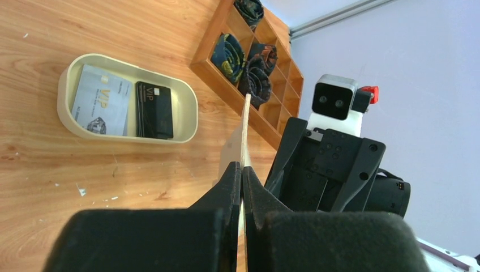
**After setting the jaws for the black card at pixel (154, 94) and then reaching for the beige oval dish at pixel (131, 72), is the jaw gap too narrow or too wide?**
too narrow

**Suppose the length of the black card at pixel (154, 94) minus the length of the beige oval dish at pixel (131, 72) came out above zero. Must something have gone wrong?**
yes

